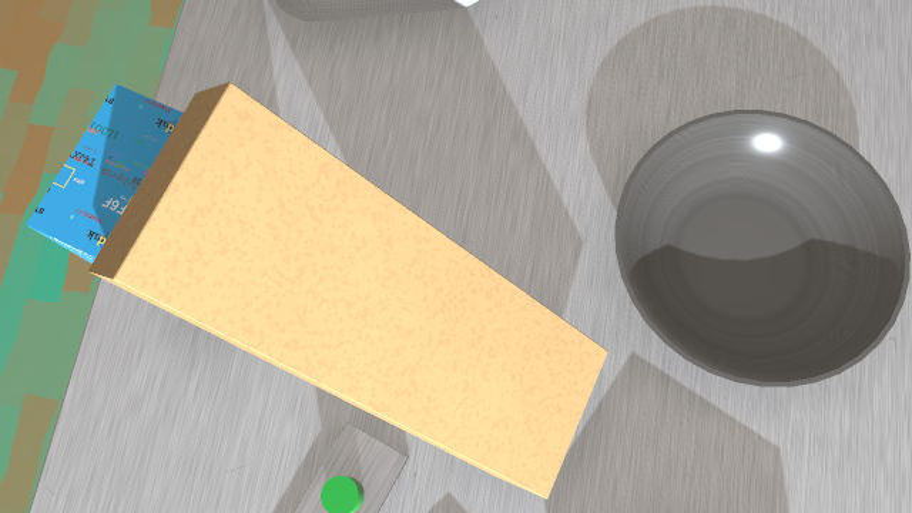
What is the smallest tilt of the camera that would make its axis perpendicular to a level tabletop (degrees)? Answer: approximately 17°
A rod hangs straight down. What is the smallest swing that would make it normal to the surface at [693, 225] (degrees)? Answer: approximately 1°
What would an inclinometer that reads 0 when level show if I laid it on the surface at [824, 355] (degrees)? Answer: approximately 50°
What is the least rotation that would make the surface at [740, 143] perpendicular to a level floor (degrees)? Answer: approximately 44°
